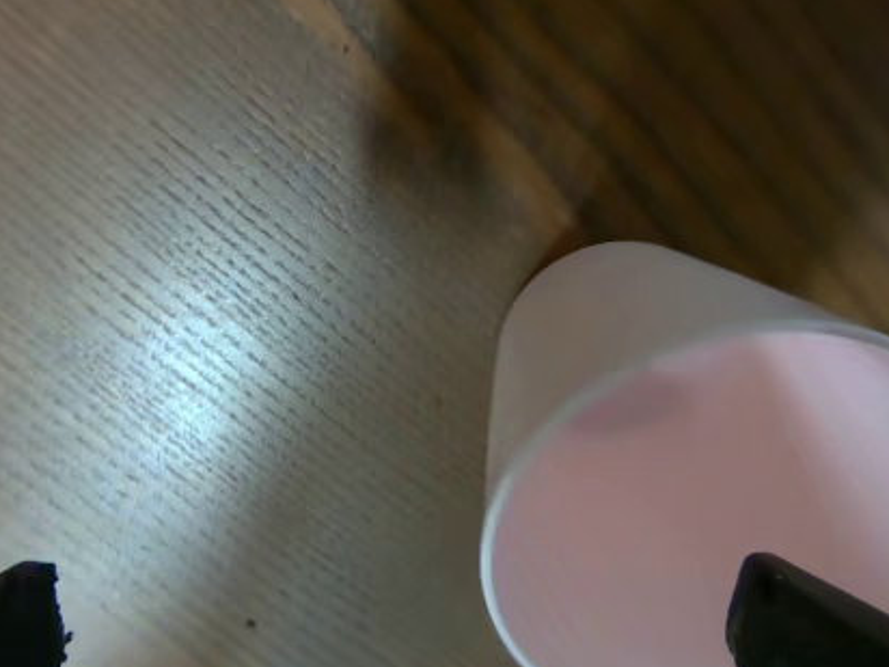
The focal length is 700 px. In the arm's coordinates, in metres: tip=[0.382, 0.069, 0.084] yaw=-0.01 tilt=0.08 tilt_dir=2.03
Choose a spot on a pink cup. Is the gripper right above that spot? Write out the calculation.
Pink cup: pixel (723, 428)
Spot straight below the gripper: (392, 335)
Error right in the picture ~ 0.083 m
Error up in the picture ~ -0.016 m
Picture right, in the arm's axes = (cos(yaw), sin(yaw)) = (cos(-0.01), sin(-0.01)) = (1.000, -0.010)
Picture up, in the arm's axes = (-sin(yaw), cos(yaw)) = (0.010, 1.000)
Move = error right * picture right + error up * picture up = 0.083 * (1.000, -0.010) + (-0.016) * (0.010, 1.000) = (0.083, -0.017) m
Goal = tip + move = (0.382, 0.069) + (0.083, -0.017) = (0.465, 0.052) m
Length of the move = sqrt(0.083**2 + (-0.017)**2) = 0.085 m
Lined up (within 0.02 m)? 0.085 >= 0.02, so no
